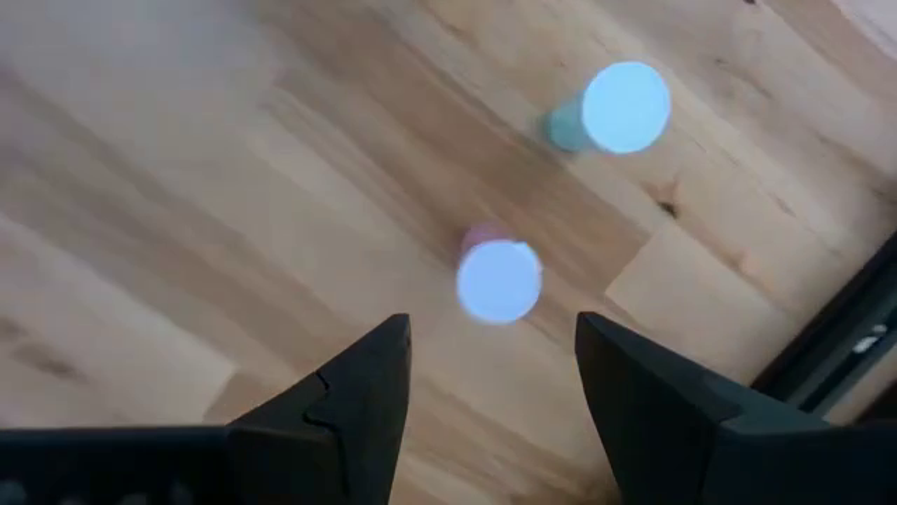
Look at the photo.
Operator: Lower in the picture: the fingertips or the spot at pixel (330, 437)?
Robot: the spot at pixel (330, 437)
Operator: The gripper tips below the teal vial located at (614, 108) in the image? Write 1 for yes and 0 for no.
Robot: 1
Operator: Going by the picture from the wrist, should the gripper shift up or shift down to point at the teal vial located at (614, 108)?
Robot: up
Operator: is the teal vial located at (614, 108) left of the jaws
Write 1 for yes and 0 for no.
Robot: 0
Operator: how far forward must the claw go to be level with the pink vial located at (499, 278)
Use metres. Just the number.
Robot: 0.033
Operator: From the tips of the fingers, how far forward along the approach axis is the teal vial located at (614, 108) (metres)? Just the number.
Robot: 0.044
